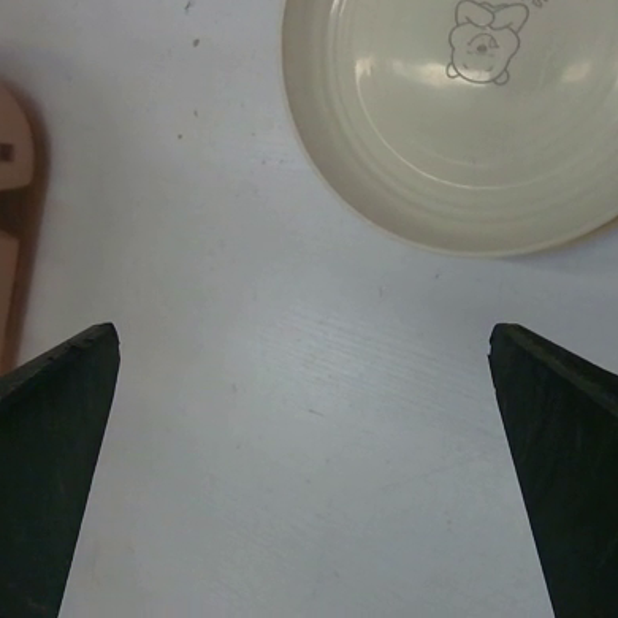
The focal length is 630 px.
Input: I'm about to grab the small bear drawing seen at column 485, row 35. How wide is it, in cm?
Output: 3.0 centimetres wide.
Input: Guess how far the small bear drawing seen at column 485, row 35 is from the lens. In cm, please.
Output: Close to 27.0 centimetres.
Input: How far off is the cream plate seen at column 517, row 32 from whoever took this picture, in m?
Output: It's about 0.262 metres away.
